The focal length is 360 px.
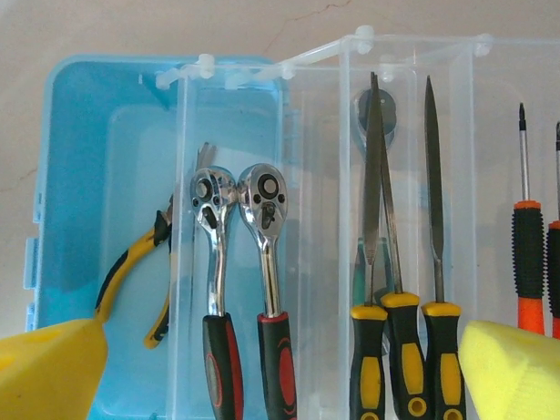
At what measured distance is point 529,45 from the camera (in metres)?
0.29

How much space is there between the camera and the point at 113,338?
27.8cm

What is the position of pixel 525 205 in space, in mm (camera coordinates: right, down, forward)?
(119, -2, 172)

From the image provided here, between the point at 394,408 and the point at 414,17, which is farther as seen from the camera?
the point at 414,17

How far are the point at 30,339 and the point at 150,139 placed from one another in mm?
235

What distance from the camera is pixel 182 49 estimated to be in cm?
29.9

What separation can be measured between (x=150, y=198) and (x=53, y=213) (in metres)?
0.07

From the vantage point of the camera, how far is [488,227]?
0.28 metres

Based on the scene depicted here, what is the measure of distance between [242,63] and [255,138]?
0.08 m

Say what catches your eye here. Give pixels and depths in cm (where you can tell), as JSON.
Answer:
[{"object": "clear tray", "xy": [317, 128]}, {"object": "light-blue case", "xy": [81, 174], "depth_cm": 25.6}]

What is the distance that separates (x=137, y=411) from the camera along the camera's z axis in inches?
10.85

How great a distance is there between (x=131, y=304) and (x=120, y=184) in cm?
9.6

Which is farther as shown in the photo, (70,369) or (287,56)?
(287,56)

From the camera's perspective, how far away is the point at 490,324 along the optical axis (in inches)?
3.36

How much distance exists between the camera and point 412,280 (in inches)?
6.96

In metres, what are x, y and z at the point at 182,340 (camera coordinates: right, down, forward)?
(-0.076, 0.101, 0.277)

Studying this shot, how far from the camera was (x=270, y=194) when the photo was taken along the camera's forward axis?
0.20 metres

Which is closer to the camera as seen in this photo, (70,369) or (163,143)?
(70,369)
